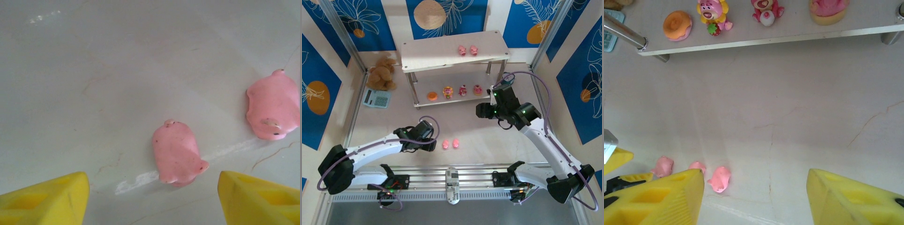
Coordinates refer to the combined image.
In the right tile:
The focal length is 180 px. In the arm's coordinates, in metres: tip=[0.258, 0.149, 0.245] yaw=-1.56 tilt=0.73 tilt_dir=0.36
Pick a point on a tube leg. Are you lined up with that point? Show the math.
Tube leg: at (622, 32)
Where the gripper would land if it went straight down: (795, 159)
Gap right in the image ≈ -0.291 m
Gap up in the image ≈ 0.224 m
Image right, in the arm's axes = (cos(yaw), sin(yaw)) = (cos(-1.56), sin(-1.56)) = (0.011, -1.000)
Image up, in the arm's axes = (-sin(yaw), cos(yaw)) = (1.000, 0.011)
Move = gap right * image right + gap up * image up = -0.291 * (0.011, -1.000) + 0.224 * (1.000, 0.011) = (0.221, 0.293) m
Goal = tip + move = (0.258, 0.149) + (0.221, 0.293) = (0.479, 0.442) m
Distance to move = sqrt(0.221^2 + 0.293^2) = 0.367 m
Lined up (within 0.02 m)? 0.367 >= 0.02, so no
